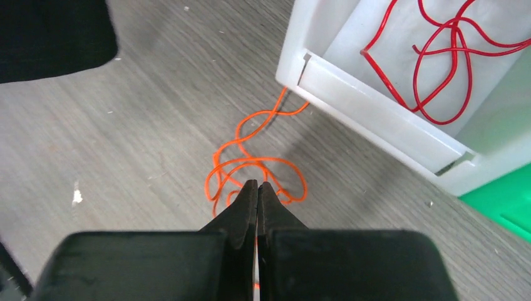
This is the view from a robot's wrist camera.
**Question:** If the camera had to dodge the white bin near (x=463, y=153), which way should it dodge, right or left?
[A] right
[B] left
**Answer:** [B] left

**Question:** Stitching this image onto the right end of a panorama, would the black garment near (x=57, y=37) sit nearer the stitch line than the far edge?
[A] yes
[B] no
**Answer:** [A] yes

